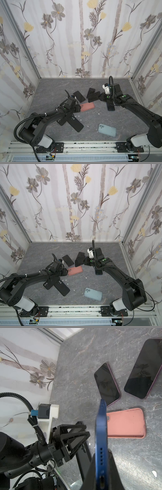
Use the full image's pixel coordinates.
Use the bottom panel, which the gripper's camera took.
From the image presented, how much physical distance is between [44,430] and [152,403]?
0.282 meters

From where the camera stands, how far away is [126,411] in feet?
0.826

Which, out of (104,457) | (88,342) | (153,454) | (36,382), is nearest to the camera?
(104,457)

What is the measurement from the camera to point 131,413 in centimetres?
23.9

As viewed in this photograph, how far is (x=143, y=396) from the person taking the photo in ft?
0.687

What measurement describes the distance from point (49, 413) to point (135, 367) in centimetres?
25.7

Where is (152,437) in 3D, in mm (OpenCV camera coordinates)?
(170, 65, 192)

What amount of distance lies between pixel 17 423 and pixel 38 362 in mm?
388

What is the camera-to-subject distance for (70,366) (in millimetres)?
544

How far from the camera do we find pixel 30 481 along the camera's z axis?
0.454 m

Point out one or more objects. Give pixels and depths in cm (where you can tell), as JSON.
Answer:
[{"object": "purple-rimmed phone", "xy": [149, 368], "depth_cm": 20.4}, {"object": "blue phone", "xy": [101, 429]}]

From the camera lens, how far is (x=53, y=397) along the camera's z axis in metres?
0.675

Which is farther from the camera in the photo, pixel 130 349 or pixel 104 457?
pixel 130 349

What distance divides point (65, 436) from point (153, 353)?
301 millimetres

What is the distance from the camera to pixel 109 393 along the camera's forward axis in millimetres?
299

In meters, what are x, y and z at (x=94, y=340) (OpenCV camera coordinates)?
(0.061, -0.289, 0.403)

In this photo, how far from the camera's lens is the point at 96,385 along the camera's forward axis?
0.364m

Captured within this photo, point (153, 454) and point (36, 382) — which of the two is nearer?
point (153, 454)
